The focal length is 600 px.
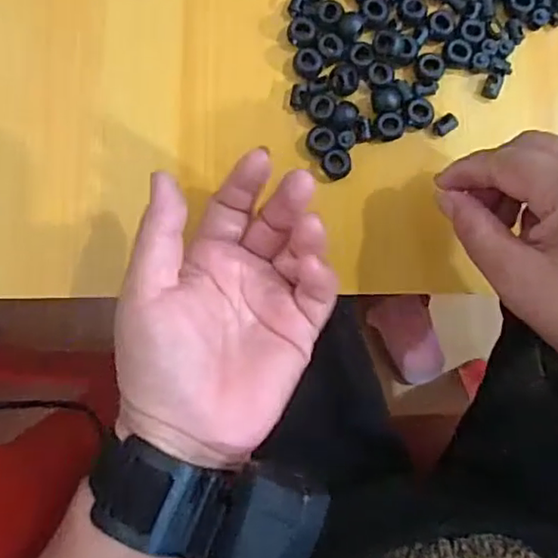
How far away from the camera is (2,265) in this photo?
34.9 cm

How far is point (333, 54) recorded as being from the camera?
1.075 ft

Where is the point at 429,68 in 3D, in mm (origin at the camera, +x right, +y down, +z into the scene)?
(87, -121, 324)

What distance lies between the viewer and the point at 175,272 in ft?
0.89

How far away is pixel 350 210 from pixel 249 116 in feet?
0.26

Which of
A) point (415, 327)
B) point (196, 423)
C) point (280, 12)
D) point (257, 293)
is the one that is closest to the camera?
point (196, 423)

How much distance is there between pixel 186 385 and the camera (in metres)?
0.26

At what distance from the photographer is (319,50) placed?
0.33 m

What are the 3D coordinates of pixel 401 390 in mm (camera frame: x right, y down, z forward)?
(166, 145, 824)

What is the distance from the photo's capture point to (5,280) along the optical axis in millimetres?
348

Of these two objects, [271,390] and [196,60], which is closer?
[271,390]

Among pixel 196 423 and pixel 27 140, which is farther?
pixel 27 140

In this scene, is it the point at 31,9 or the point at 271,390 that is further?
the point at 31,9

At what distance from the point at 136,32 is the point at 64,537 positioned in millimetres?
262

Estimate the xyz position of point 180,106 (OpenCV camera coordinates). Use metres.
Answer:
(-0.058, -0.102, 0.343)

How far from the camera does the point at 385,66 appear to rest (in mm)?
324

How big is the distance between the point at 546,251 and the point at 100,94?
259 millimetres

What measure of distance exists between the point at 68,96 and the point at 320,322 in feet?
0.65

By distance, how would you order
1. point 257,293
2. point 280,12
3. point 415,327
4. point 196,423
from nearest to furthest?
point 196,423 → point 257,293 → point 280,12 → point 415,327

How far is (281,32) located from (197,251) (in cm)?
14.3

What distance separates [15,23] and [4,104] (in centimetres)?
4.9

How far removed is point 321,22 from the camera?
32.7 cm

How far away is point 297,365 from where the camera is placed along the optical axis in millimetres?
293
